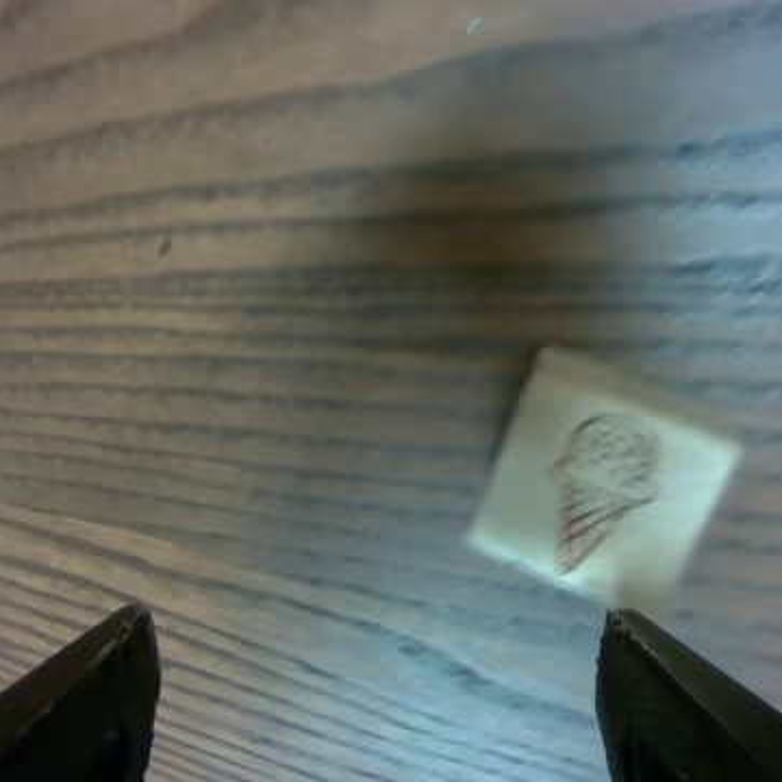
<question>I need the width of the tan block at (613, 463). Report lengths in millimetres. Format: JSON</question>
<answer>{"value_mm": 30}</answer>
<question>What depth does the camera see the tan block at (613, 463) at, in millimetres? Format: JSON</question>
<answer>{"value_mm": 100}</answer>
